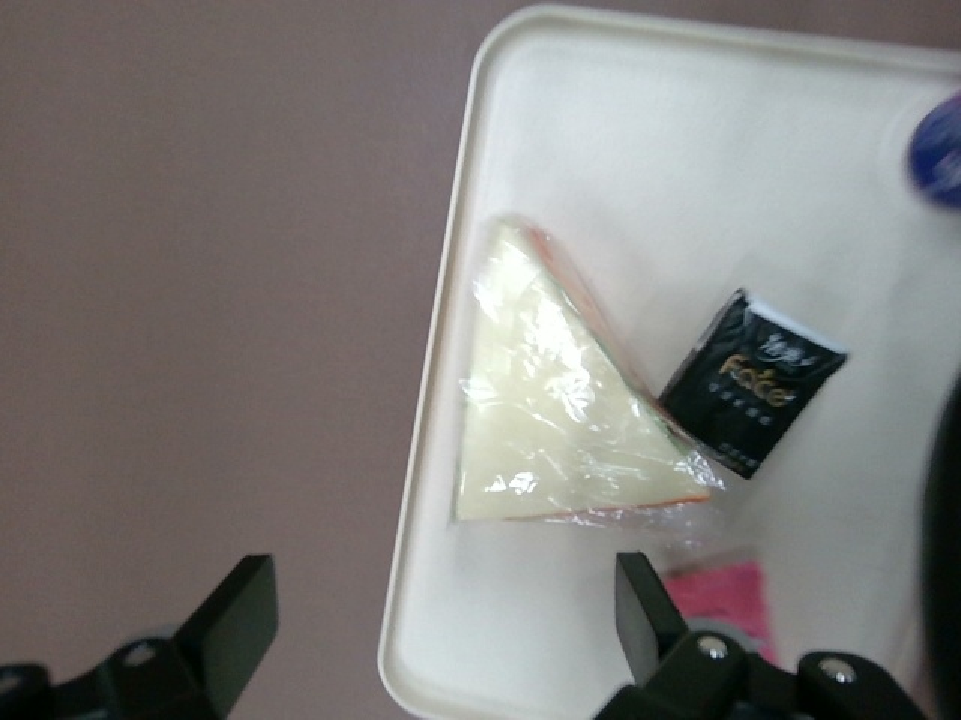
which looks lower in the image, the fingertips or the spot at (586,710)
The spot at (586,710) is lower in the image.
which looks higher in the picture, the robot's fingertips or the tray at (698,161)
In the picture, the tray at (698,161) appears higher than the robot's fingertips.
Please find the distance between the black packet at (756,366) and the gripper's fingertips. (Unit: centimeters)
Something like 16.5 centimeters.
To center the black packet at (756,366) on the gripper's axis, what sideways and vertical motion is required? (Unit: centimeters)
Shift 12.5 centimeters right and 3.8 centimeters up.
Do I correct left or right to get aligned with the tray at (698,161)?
It's right for the tray at (698,161).
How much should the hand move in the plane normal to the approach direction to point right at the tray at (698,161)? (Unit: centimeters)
Move the gripper 10.7 centimeters right and 13.1 centimeters up.
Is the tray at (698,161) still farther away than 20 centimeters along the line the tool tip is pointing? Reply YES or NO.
NO
